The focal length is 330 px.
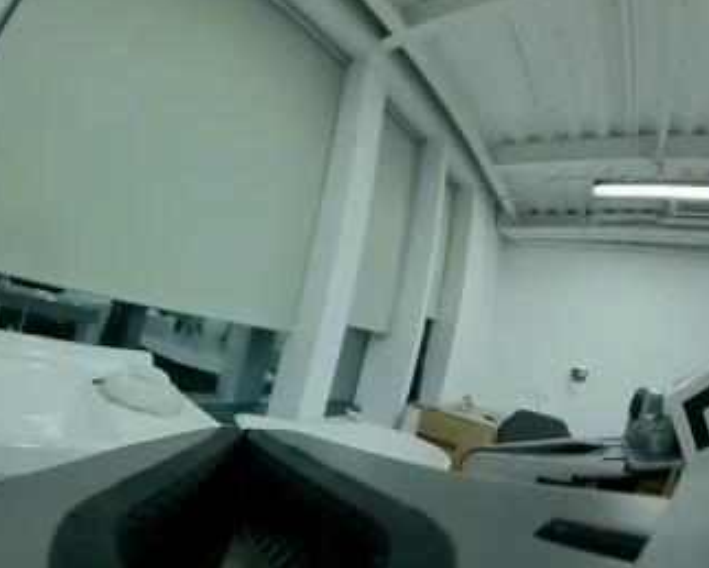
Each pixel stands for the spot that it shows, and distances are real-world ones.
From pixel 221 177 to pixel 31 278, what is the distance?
32.29 inches

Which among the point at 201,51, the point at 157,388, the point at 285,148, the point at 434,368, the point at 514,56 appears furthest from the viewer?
the point at 434,368

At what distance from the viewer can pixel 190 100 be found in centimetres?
107.6

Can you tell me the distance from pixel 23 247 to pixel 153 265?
455 millimetres

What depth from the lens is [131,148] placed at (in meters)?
0.91

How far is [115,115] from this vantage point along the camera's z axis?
845 mm

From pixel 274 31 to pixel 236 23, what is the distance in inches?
9.33

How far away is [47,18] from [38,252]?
2.633 feet

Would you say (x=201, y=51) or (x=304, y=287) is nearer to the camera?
(x=201, y=51)

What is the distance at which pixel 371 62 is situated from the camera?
1826mm

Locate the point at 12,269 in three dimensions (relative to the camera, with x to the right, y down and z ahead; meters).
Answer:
(-0.979, -0.034, 0.636)

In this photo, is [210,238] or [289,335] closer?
[210,238]

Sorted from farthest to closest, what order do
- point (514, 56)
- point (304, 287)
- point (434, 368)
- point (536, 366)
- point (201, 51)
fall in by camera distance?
point (536, 366), point (434, 368), point (514, 56), point (304, 287), point (201, 51)

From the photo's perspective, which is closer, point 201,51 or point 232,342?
point 201,51

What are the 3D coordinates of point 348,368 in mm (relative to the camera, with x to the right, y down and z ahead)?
(-26, 648, 2586)

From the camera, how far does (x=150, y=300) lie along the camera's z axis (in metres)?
1.04

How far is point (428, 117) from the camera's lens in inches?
96.11

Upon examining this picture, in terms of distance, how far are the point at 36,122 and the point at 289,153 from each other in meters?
1.12

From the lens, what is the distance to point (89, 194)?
2.670ft

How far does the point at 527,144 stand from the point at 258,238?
2871mm

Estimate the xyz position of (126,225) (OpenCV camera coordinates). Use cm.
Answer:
(-75.6, -20.1, 93.6)

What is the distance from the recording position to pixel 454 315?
10.955 feet

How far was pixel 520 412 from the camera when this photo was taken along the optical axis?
1.95 meters
